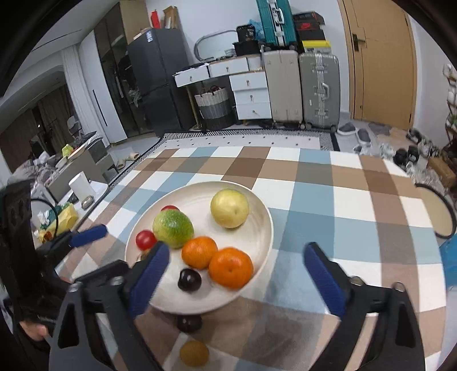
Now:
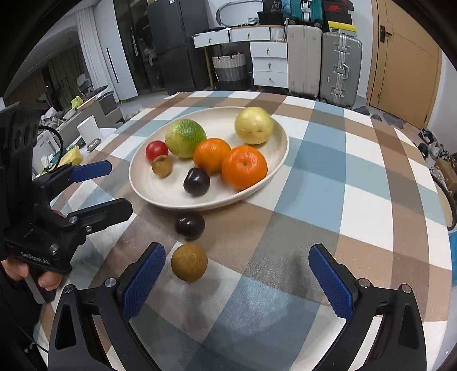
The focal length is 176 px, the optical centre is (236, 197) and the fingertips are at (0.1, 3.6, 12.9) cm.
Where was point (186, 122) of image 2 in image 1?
[170, 215]
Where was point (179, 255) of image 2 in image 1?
[184, 353]
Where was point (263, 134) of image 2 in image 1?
[241, 215]
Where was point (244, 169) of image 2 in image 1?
[231, 275]
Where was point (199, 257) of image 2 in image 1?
[201, 354]
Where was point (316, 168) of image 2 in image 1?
[304, 246]
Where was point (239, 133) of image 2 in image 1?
[218, 220]
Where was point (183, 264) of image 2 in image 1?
[189, 360]
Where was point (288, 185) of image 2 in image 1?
[276, 272]
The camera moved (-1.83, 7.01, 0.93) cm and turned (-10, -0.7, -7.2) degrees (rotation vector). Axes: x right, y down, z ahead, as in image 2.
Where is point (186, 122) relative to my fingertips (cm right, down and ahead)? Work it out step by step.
Match in image 1: (170, 215)
Lens distortion: too large to triangulate
Depth by eye ≈ 20.4 cm
Right of the camera ≈ -6.5 cm
Down from the camera ≈ -9.7 cm
Offset = (right, down, depth) - fingertips = (-6.5, -9.7, 20.4) - (0.1, 3.6, 12.9) = (-6.6, -13.3, 7.5) cm
Between the fingers? no
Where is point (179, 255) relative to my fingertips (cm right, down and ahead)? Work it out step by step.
Match in image 1: (184, 353)
Lens distortion: too large to triangulate
Depth by eye ≈ 11.9 cm
Right of the camera ≈ -4.2 cm
Down from the camera ≈ 4.2 cm
Offset = (right, down, depth) - fingertips = (-4.2, 4.2, 11.9) - (0.1, 3.6, 12.9) = (-4.3, 0.6, -1.0) cm
Between the fingers? maybe
